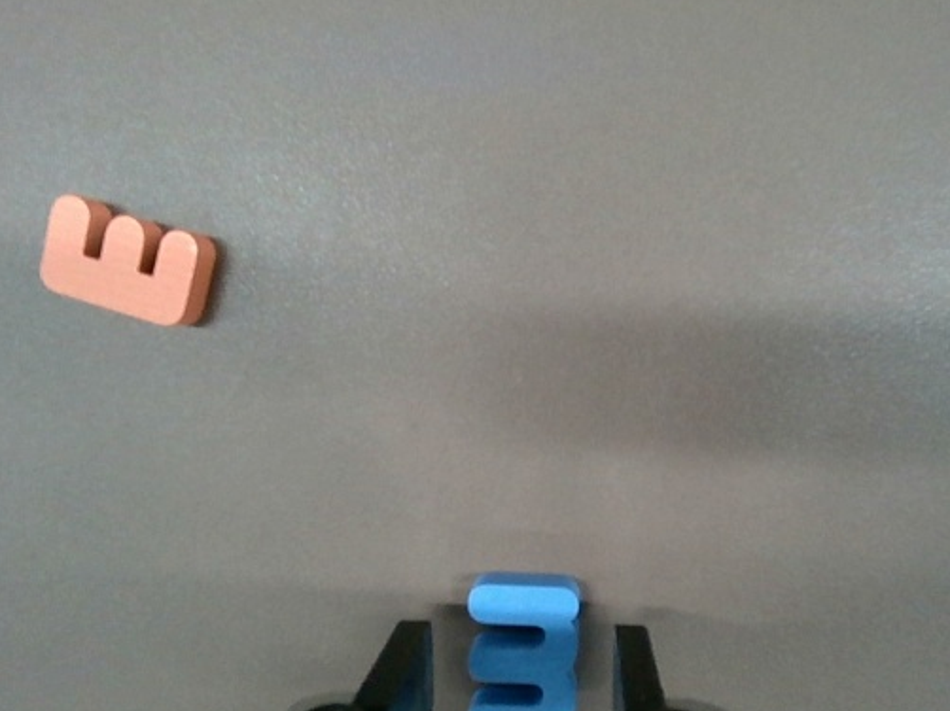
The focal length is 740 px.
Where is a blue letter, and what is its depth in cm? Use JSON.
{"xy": [525, 657], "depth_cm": 16.1}
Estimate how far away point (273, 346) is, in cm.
15.9
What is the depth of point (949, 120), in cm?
14.9
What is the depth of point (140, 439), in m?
0.16
